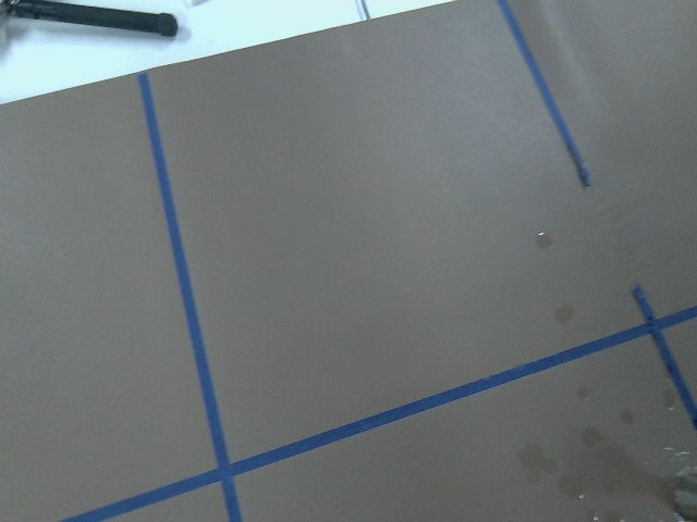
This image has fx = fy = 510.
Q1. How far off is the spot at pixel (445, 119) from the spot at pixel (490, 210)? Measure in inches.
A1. 4.3 inches

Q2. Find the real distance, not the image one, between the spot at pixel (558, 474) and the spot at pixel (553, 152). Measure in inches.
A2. 12.1 inches

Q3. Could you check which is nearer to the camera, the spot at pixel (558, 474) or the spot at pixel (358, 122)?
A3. the spot at pixel (558, 474)

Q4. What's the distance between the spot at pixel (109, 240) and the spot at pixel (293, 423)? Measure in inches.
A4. 9.4 inches

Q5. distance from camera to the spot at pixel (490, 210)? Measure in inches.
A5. 19.5 inches

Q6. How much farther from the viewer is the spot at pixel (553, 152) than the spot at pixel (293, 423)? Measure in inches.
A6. 3.4 inches

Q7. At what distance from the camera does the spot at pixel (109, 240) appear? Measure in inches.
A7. 18.5 inches

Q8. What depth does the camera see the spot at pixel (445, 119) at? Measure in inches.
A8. 20.6 inches

